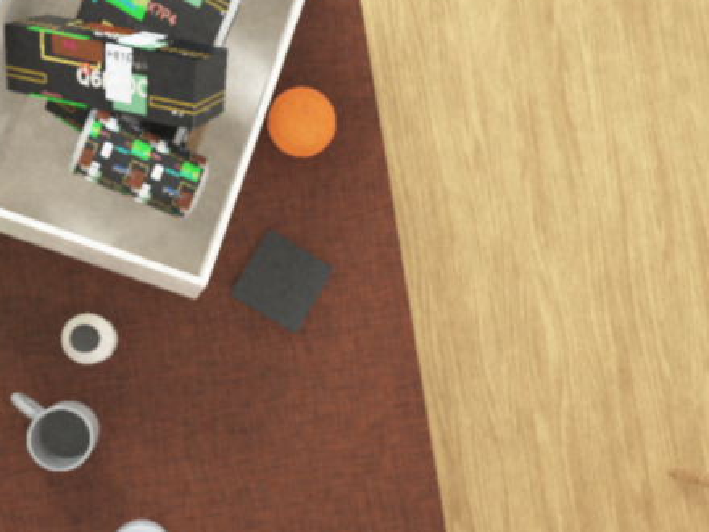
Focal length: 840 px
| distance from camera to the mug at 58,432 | 92.7 cm |
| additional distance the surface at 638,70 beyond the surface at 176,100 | 107.1 cm |
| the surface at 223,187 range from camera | 99.7 cm |
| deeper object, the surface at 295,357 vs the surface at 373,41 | The surface at 373,41 |
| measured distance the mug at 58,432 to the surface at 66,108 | 35.9 cm |
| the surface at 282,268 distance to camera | 99.8 cm |
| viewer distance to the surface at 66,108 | 88.6 cm |
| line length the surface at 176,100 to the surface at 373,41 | 100.7 cm |
